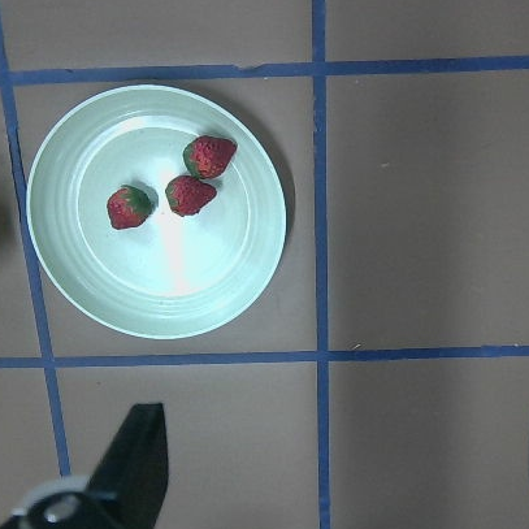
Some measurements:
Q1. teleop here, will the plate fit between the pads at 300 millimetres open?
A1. Yes

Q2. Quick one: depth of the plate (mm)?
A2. 502

